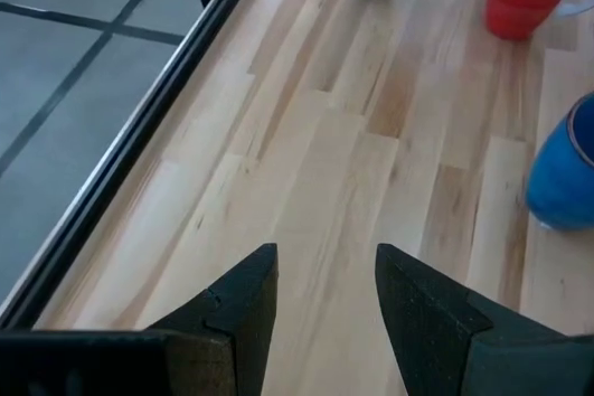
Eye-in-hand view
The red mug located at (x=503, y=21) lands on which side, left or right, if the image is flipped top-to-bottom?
right
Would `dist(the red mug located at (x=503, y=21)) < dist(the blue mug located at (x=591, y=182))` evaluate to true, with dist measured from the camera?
no
